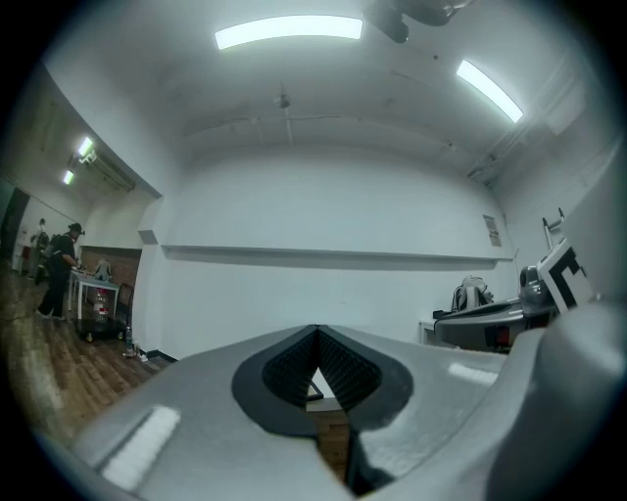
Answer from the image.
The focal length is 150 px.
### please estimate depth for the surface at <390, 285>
roughly 1.354 meters

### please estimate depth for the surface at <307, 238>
roughly 1.334 meters

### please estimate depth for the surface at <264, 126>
roughly 1.437 meters

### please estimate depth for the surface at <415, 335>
roughly 1.213 meters

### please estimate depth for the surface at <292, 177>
roughly 1.530 meters

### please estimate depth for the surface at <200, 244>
roughly 1.300 meters

